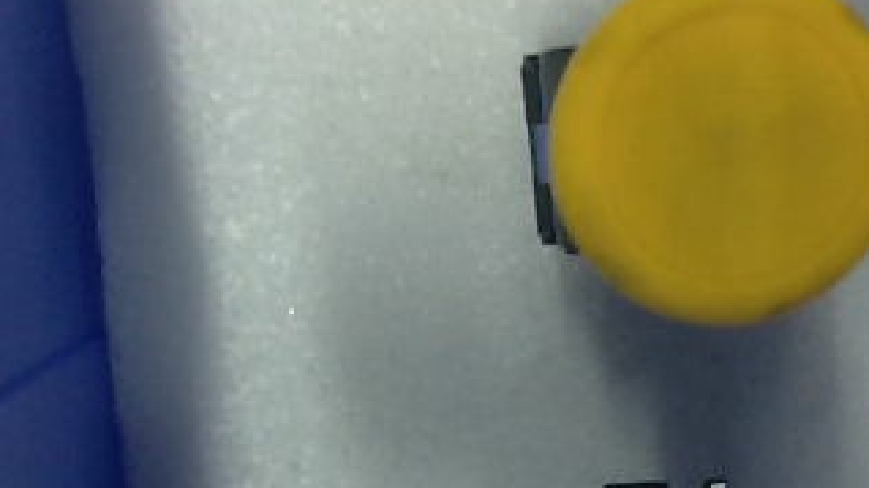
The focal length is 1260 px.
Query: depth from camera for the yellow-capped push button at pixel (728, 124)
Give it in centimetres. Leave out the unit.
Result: 13.5
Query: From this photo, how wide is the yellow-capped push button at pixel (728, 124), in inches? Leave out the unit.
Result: 1.5
